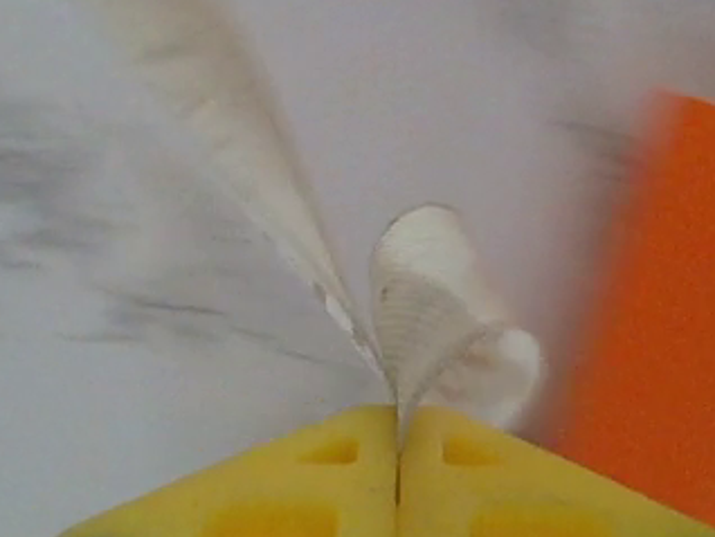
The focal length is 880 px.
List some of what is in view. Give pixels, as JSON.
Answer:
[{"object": "ribbon", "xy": [437, 304]}]

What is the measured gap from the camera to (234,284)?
0.189m

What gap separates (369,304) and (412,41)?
5.9 cm

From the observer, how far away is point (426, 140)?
0.635 ft

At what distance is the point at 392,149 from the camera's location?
7.55 inches

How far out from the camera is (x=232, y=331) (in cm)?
19.2

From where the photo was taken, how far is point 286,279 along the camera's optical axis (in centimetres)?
19.2

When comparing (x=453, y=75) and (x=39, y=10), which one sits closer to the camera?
(x=39, y=10)

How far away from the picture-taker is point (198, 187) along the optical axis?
0.596ft

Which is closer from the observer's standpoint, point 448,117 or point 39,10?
point 39,10

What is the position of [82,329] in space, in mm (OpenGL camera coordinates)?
(-56, -12, -182)

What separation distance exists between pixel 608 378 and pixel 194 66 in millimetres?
115

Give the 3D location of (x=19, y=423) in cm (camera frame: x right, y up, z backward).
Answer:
(-6.8, -3.1, -18.3)

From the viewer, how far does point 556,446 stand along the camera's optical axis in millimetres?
219

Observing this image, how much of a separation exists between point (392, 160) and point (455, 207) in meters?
0.019

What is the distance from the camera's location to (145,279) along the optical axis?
0.183m

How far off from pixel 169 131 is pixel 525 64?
0.080 metres

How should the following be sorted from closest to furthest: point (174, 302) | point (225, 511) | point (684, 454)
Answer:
1. point (225, 511)
2. point (174, 302)
3. point (684, 454)
